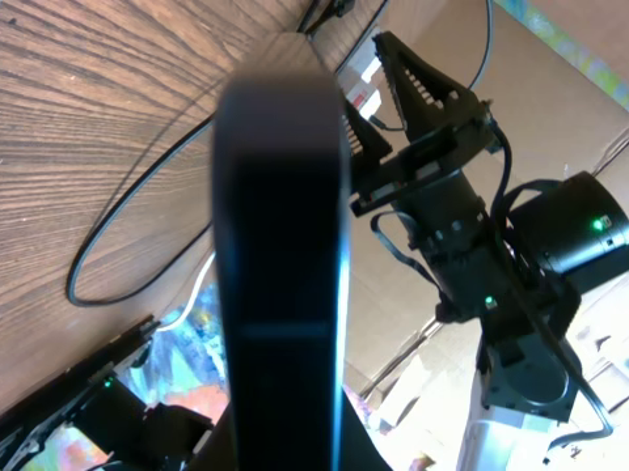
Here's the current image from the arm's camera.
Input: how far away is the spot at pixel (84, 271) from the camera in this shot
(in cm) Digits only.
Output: 29.2
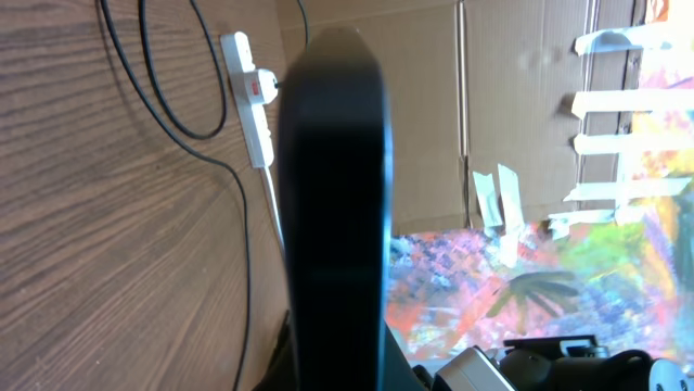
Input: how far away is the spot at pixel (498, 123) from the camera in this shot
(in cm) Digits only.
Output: 92.9
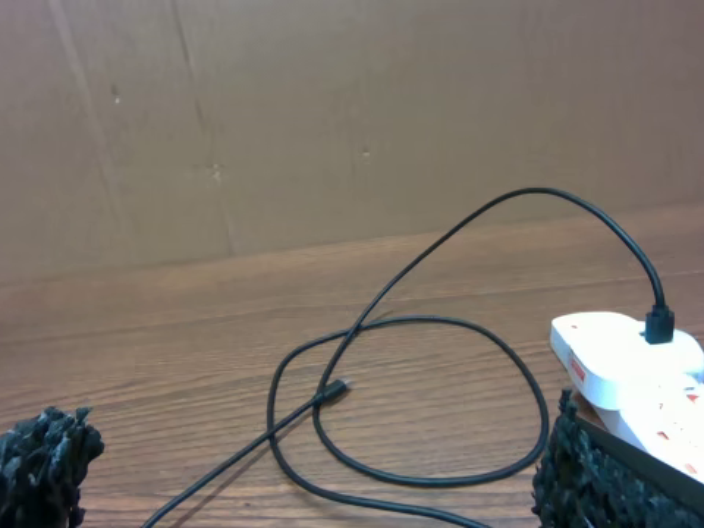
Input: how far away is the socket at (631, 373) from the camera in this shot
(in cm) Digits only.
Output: 28.1
